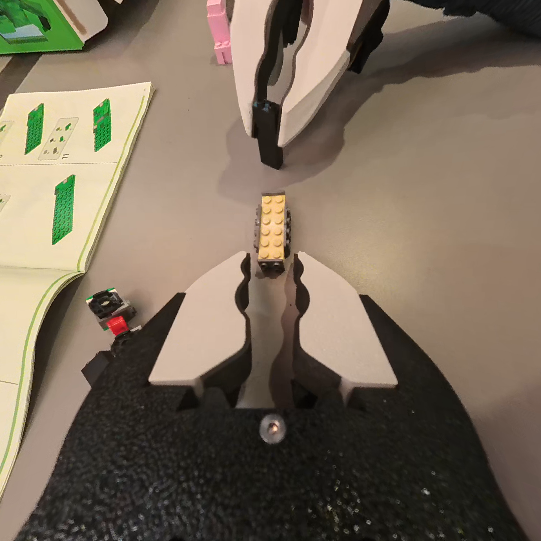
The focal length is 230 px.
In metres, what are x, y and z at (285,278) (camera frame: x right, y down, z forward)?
(0.010, 0.005, 0.150)

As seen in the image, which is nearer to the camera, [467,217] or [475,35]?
[467,217]

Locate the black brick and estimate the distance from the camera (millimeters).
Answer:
(270, 143), 155 millimeters

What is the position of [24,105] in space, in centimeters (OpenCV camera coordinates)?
(-26.8, -18.1, 24.8)

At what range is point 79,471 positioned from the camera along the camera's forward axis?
4.6 cm

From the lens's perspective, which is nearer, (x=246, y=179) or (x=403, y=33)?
(x=246, y=179)

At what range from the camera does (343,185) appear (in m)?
0.167

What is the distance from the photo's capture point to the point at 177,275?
0.528ft

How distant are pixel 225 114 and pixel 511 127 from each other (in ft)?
0.728

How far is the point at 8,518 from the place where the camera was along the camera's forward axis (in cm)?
12.6

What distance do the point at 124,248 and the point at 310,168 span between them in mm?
156

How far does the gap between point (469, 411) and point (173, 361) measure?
0.474 feet

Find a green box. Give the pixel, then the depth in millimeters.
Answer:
(35, 26), 253 millimeters

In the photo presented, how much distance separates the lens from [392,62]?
199mm

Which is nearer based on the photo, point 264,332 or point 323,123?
point 264,332

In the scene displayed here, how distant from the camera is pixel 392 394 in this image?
6.0 centimetres

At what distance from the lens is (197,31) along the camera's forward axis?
0.835 ft

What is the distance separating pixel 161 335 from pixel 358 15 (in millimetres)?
165

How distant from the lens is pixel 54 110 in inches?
9.41

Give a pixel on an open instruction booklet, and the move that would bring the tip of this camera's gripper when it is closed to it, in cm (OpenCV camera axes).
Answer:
(58, 175), offset (-19.3, -7.7, 6.2)
